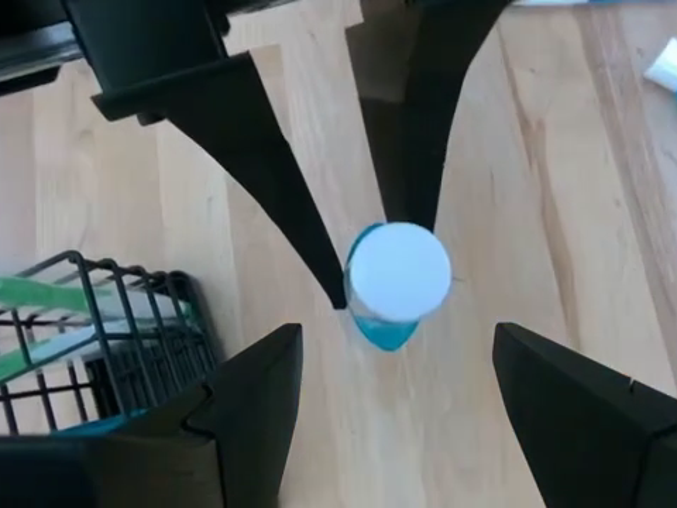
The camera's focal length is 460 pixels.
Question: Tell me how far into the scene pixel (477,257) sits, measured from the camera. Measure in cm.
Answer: Approx. 26.3 cm

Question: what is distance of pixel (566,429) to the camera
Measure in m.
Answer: Approx. 0.075 m

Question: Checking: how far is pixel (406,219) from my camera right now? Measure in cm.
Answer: Approx. 12.2 cm

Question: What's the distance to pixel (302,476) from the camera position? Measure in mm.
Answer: Approx. 260 mm

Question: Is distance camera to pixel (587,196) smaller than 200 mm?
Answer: No

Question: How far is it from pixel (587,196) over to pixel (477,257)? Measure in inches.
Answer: Approx. 2.8 in

